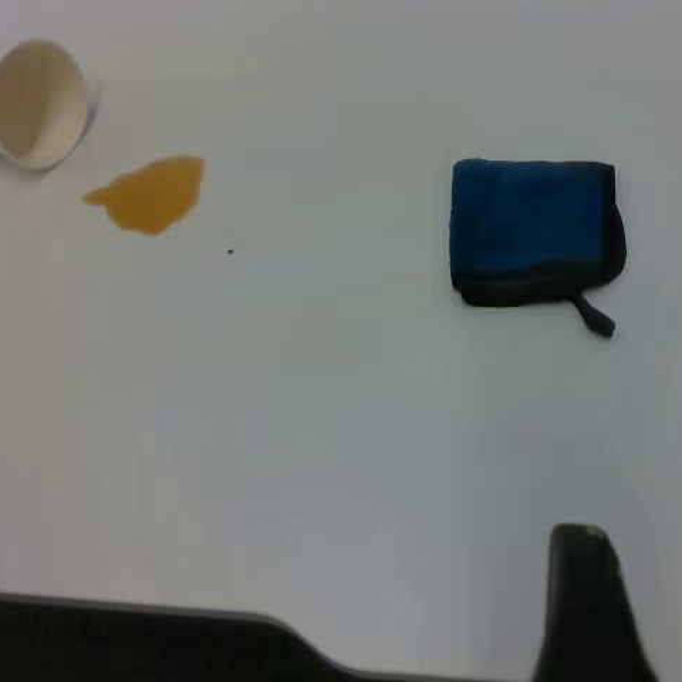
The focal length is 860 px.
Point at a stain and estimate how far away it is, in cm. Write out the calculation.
Position in the image: (148, 193)
Opposite edges: (111, 219), (202, 173)
Size in the image = sqrt((202 - 111)^2 + (219 - 173)^2) = 102 px
True size ≈ 7.2 cm
Depth = focal length * true size / size in the image = 860 * 7.2 / 102 = 60.7 cm
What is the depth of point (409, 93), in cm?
67.0
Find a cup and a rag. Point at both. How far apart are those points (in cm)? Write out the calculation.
Cup: pixel (37, 103), depth ≈ 63.4 cm
Rag: pixel (534, 228), depth ≈ 57.8 cm
Difference in the image plane ≈ 36.8 cm
Depth difference = 63.4 - 57.8 = 5.6 cm
Total distance = sqrt(difference in the image plane^2 + depth difference^2) = sqrt(36.8^2 + 5.6^2) = 37.2 cm
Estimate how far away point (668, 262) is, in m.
0.58
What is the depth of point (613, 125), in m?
0.65
